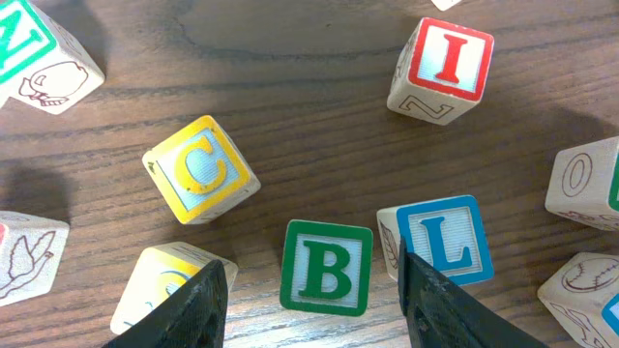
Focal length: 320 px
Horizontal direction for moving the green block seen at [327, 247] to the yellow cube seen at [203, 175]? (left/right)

left

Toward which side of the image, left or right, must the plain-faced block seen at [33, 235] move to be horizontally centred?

right

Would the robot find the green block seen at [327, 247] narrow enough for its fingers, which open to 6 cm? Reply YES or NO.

YES

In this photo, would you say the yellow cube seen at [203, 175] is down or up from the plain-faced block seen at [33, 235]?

up

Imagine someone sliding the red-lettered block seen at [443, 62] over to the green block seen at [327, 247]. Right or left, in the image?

left

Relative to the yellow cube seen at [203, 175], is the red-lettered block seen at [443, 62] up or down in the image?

up

